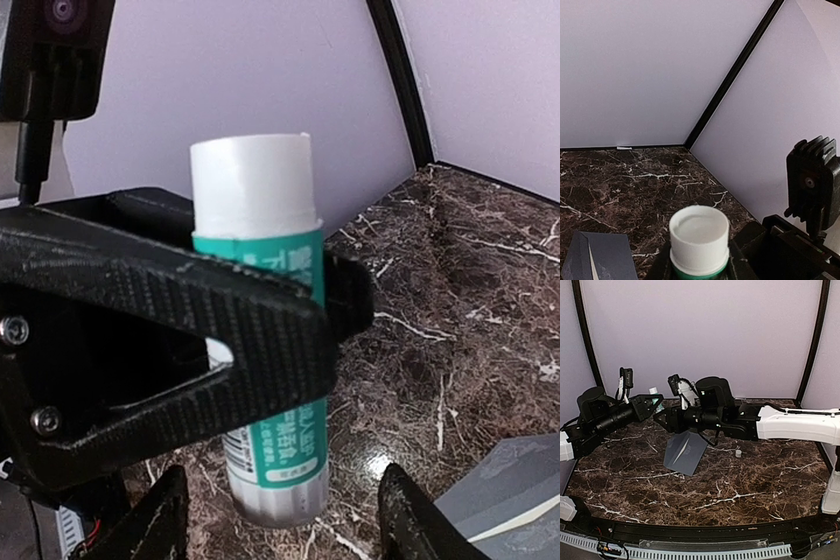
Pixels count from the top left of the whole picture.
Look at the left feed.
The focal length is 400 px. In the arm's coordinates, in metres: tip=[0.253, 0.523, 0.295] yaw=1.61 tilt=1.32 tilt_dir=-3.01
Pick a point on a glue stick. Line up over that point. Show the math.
Glue stick: at (259, 192)
Where the gripper would land: (283, 484)
Error right in the picture ≈ 0.021 m (as if seen from straight overhead; perspective puts the point's pixel left of the landing spot)
Error up in the picture ≈ 0.020 m
Picture right, in the arm's axes = (cos(yaw), sin(yaw)) = (cos(1.61), sin(1.61)) = (-0.039, 0.999)
Picture up, in the arm's axes = (-sin(yaw), cos(yaw)) = (-0.999, -0.039)
Move = error right * picture right + error up * picture up = 0.021 * (-0.039, 0.999) + 0.020 * (-0.999, -0.039) = (-0.021, 0.020) m
New position = tip + move = (0.253, 0.523) + (-0.021, 0.020) = (0.232, 0.543) m
Distance to move = sqrt((-0.021)^2 + 0.020^2) = 0.029 m
Lined up to begin with (within 0.02 m)? 0.029 >= 0.02, so no
